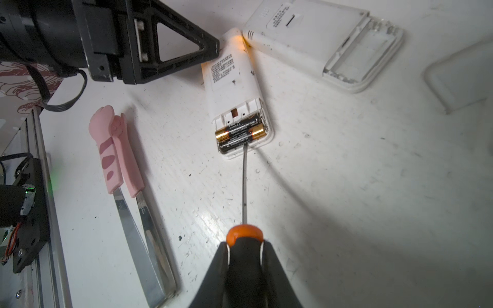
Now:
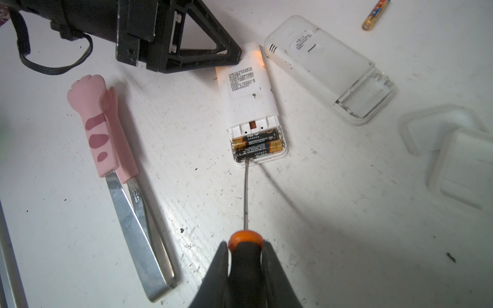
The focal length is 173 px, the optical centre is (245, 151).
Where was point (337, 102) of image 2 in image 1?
[324, 71]
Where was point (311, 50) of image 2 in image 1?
[290, 22]
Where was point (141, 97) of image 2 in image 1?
[145, 117]
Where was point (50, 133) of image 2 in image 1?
[86, 162]
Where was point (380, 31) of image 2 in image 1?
out of view
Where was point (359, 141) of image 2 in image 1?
[362, 111]
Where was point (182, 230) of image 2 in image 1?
[180, 238]
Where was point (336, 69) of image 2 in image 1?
[319, 34]
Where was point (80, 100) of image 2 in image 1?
[95, 130]
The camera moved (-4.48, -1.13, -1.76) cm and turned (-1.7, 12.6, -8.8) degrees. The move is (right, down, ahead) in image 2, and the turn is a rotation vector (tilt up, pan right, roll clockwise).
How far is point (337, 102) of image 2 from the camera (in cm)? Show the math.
Same point in image 1: (324, 71)
Lens distortion: small
Corrected for the turn = (324, 71) rotated by (1.7, -12.6, 8.8) degrees = (293, 81)
Parallax in x = 293 - 337 = -44 px
Pixels from centre = 293 - 245 = 48 px
Depth = (focal length * move right - pixels from centre * move ahead) / parallax = (173 * (-4.48) - 48 * (-1.76)) / (-44) = (-775.04 - (-84.48)) / (-44) = -690.56 / (-44) = 15.7 cm
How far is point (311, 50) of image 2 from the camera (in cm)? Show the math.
Same point in image 1: (290, 22)
Lens distortion: small, but non-square pixels can throw off triangulation
Estimated depth ≈ 17.4 cm
